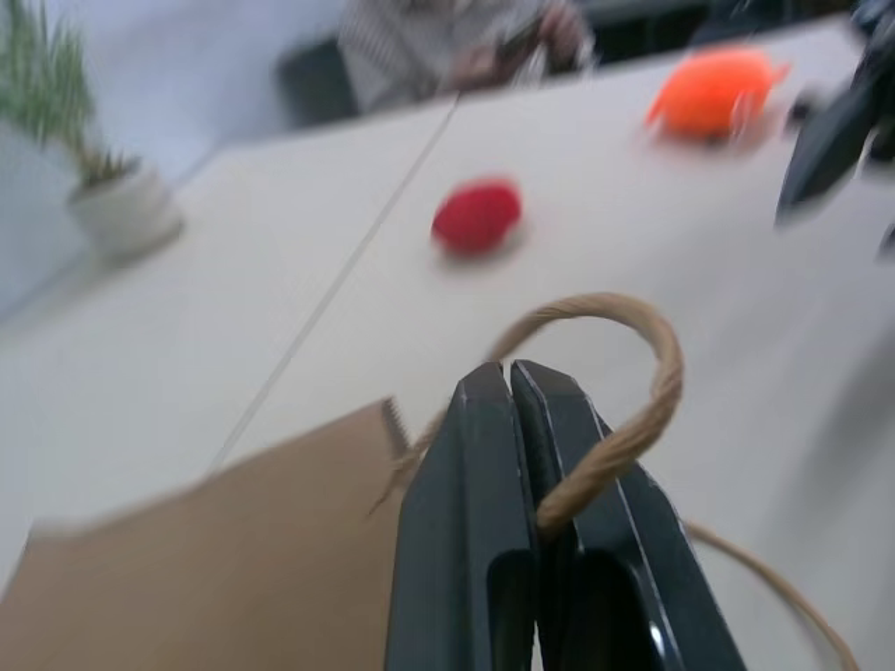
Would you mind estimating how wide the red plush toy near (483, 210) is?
I'd estimate 7.1 cm.
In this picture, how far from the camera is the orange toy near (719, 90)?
I'd say 43.4 cm.
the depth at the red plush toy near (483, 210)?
It's roughly 40.7 cm from the lens.
